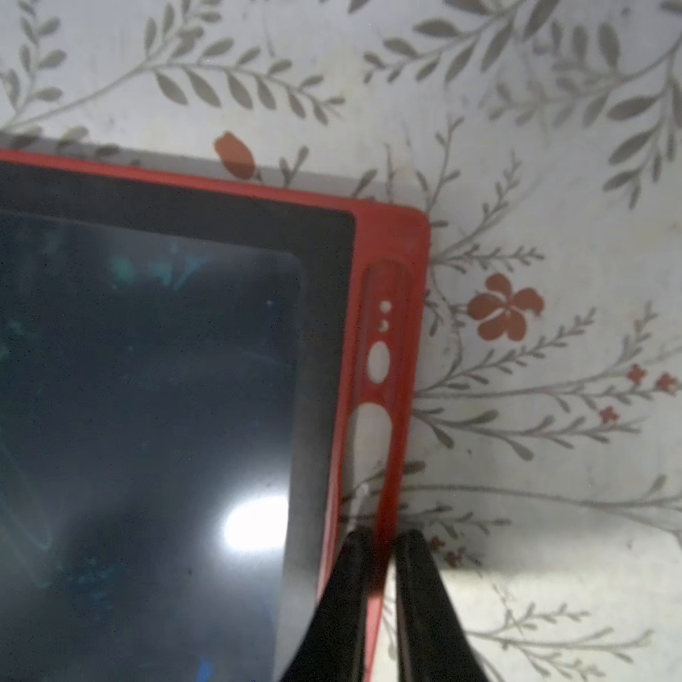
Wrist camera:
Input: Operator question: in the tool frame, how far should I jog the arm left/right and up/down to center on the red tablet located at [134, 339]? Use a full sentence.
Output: The in-plane displacement from the gripper axis to the red tablet located at [134, 339] amounts to 0.058 metres left and 0.048 metres up.
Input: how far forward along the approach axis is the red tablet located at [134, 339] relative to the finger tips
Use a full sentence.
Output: In the pointing direction, the distance still to close between the jaws and the red tablet located at [134, 339] is 0.013 metres.
